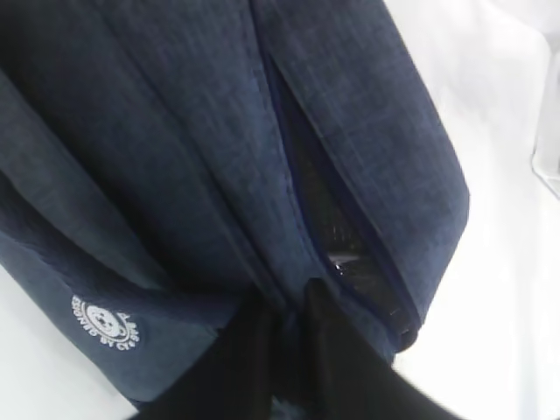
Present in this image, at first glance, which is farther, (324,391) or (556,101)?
(556,101)

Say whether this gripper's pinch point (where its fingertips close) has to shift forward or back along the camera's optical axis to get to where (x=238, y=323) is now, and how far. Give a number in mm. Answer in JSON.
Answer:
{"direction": "back", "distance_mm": 28}

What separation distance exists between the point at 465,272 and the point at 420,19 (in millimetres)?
289

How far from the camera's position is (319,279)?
10.6 centimetres

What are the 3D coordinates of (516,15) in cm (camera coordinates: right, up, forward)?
(37.4, 28.5, 68.7)

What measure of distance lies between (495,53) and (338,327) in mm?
638

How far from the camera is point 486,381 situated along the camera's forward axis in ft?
1.479

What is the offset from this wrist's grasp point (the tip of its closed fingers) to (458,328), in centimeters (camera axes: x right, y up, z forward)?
(17.7, -9.9, 31.9)

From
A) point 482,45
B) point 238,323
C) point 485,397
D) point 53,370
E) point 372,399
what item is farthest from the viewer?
point 482,45

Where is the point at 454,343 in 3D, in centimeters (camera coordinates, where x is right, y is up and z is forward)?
(17.3, -14.6, 43.0)

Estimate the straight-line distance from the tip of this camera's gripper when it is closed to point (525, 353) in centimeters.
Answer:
50.8

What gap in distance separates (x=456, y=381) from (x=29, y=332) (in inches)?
14.80

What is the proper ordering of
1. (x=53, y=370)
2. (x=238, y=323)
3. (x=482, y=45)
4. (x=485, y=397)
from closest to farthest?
1. (x=238, y=323)
2. (x=53, y=370)
3. (x=485, y=397)
4. (x=482, y=45)

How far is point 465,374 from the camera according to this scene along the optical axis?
0.431 meters

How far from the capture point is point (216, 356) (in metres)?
0.080

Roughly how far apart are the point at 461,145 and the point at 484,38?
191 millimetres

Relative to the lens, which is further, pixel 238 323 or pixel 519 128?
pixel 519 128

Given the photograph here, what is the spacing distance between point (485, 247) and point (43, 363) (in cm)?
45.6

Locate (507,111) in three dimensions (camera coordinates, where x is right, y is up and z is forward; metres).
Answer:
(0.314, 0.117, 0.602)

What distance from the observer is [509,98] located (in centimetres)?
61.3

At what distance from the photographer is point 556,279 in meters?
0.606

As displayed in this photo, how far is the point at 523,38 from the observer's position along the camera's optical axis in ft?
2.249

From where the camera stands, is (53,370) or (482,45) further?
(482,45)

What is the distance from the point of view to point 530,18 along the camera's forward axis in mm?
704

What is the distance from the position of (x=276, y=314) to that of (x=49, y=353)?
0.176 metres

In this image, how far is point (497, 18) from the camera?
0.636 meters

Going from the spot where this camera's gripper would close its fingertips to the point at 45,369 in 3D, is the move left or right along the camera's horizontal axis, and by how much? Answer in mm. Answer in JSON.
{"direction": "left", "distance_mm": 120}
